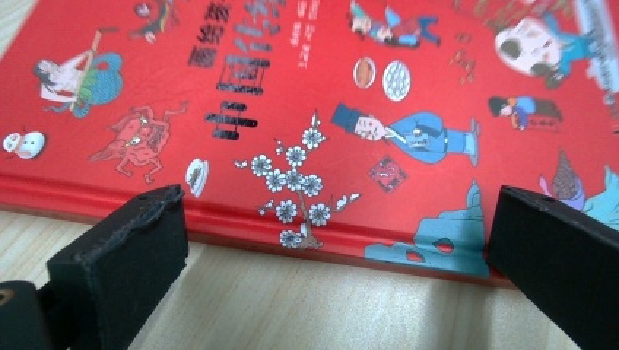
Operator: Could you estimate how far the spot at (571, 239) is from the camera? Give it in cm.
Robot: 6.3 cm
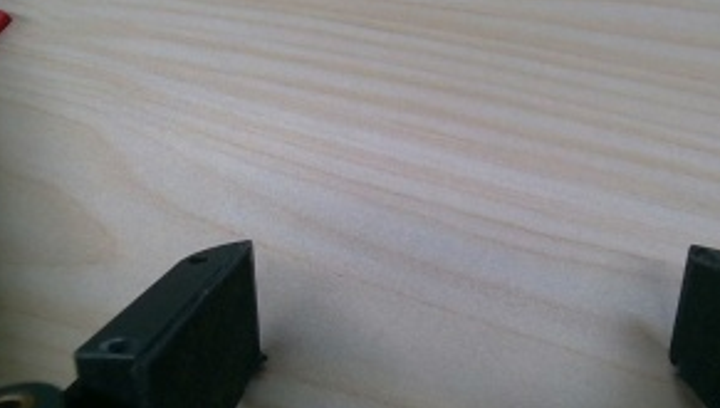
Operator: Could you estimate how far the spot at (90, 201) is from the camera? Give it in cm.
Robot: 12.6 cm
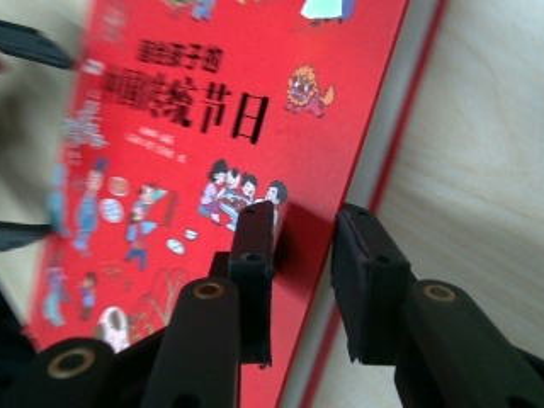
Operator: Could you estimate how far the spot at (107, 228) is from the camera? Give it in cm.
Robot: 17.6 cm
